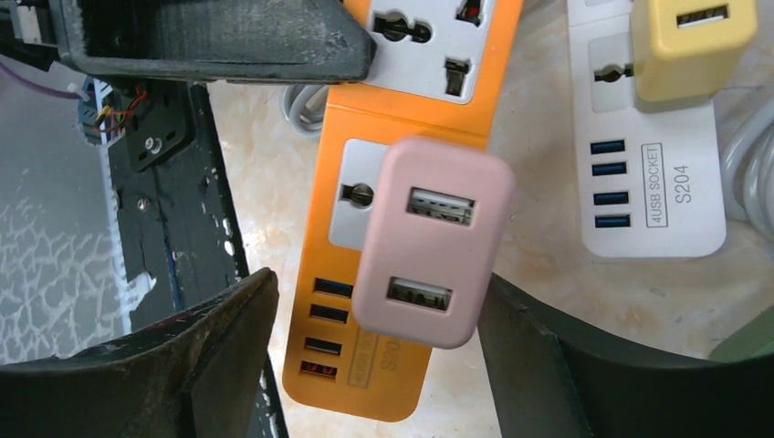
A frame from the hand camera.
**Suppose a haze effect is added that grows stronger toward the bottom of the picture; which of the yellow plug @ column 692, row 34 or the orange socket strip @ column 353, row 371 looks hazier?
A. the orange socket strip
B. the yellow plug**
A.

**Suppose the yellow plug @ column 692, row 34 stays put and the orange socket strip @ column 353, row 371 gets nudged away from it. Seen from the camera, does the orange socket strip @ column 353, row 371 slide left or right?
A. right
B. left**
B.

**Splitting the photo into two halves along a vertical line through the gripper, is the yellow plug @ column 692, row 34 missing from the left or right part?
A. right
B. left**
B.

